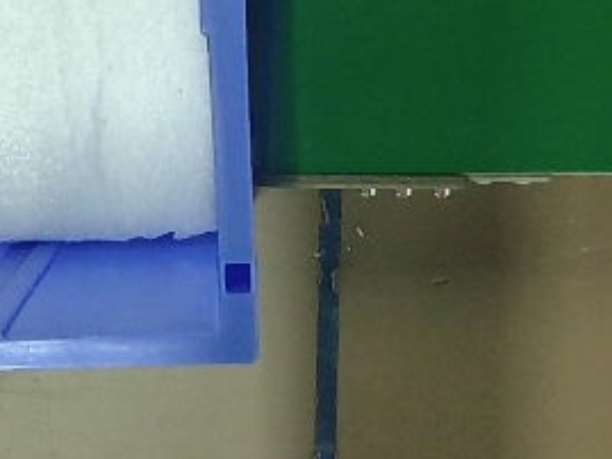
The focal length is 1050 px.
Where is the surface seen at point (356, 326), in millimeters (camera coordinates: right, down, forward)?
(22, 44, 498)

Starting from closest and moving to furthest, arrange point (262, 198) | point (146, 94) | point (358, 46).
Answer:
point (358, 46)
point (146, 94)
point (262, 198)

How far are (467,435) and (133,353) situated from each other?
21.9 cm

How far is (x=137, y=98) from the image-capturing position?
433mm

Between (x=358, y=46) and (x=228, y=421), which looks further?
(x=228, y=421)

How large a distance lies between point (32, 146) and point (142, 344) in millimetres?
127

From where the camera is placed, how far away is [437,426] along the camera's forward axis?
51.2cm

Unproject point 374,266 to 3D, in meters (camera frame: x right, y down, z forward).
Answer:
(0.030, 0.017, 0.493)

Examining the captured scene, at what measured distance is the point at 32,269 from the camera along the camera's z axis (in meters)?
0.418

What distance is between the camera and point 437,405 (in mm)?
510

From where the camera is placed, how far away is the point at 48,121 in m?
0.432

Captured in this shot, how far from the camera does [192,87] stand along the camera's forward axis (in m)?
0.434

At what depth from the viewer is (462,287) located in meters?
0.498

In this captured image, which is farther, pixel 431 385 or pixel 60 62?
pixel 431 385

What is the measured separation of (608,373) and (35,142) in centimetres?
28.3

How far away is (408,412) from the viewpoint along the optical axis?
509 mm

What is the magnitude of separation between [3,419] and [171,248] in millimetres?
130

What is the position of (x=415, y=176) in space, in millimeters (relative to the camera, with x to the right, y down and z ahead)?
(41, -21, 413)

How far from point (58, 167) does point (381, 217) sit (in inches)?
5.84

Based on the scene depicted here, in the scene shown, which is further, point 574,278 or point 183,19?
point 574,278

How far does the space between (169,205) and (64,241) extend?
4.8 centimetres

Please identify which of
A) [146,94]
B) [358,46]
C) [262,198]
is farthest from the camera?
[262,198]

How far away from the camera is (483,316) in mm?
502
